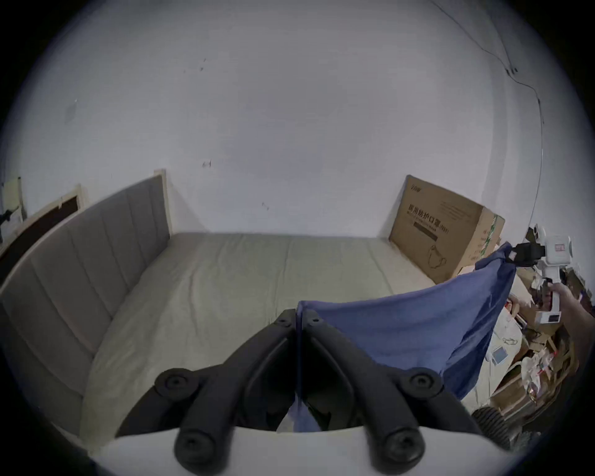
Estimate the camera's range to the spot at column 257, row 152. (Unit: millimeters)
831 mm.
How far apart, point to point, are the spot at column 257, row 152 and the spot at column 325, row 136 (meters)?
0.372 m.
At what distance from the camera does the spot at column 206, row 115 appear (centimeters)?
68.0 cm.
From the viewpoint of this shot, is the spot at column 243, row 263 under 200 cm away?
Yep.
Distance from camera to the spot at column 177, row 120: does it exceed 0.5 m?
Yep.
